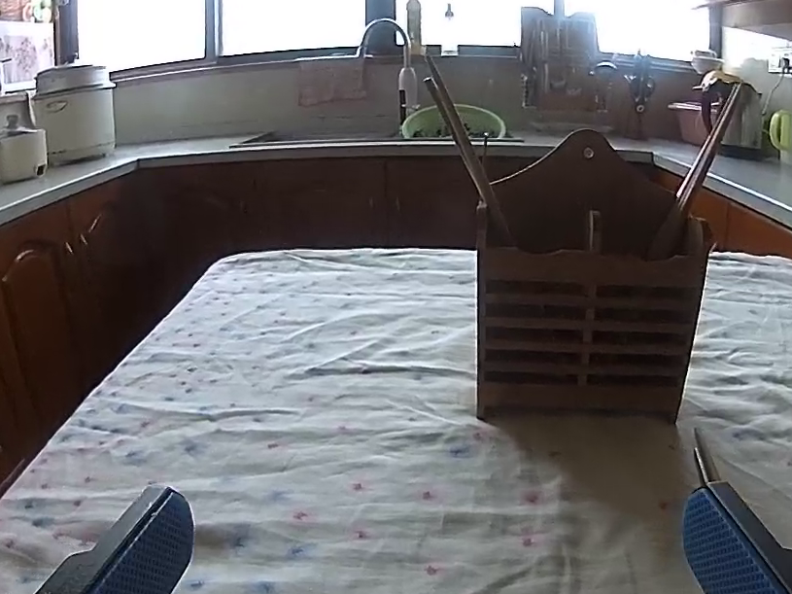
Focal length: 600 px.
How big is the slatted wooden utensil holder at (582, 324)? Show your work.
True size ≈ 18.9 cm
Opposite edges: (591, 411), (595, 133)
Size in the image = √((595 − 591)² + (411 − 133)²) = 278 px
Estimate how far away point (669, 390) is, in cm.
38.1
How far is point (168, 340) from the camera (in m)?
0.506
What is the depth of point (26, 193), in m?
1.075
